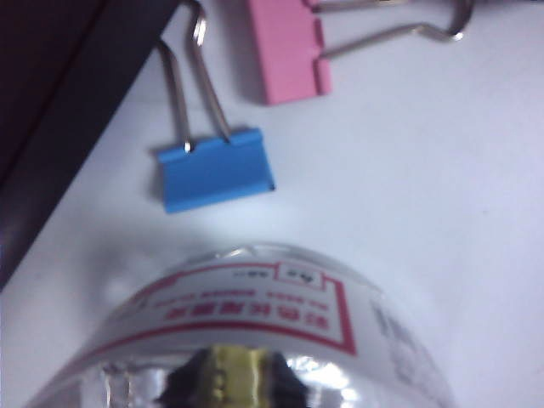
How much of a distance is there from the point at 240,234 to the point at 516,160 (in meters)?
0.065

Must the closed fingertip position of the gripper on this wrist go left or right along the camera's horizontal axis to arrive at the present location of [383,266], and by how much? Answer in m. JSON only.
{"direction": "right", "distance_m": 0.035}

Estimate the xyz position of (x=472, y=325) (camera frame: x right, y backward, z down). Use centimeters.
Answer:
(4.8, -9.7, 3.0)

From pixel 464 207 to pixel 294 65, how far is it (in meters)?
0.050

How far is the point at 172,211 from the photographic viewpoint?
0.290 ft

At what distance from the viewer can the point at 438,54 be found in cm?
8.1

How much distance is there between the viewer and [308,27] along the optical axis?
0.264ft

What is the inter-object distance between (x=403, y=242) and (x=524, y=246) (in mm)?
28

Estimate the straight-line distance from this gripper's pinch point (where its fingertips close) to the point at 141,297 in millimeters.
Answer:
29

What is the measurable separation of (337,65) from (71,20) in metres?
0.051

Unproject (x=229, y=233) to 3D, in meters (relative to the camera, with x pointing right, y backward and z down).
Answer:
(-0.012, -0.095, 0.007)

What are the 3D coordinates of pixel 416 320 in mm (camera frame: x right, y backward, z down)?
(35, -98, 29)

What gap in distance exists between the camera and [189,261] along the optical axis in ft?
0.320

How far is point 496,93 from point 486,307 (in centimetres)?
5.1

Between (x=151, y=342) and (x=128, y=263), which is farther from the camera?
(x=128, y=263)

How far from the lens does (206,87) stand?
0.289ft

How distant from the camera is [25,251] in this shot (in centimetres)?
9.2

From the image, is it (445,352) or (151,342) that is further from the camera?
(445,352)

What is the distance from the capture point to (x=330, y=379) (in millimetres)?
72

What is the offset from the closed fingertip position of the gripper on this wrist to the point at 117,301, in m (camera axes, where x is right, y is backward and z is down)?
(-0.033, -0.007, -0.012)

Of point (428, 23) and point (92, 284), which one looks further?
point (92, 284)

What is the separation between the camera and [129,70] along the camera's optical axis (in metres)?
0.078

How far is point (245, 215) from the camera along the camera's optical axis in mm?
94

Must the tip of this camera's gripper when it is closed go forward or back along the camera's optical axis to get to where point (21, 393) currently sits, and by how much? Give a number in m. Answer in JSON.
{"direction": "forward", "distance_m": 0.019}
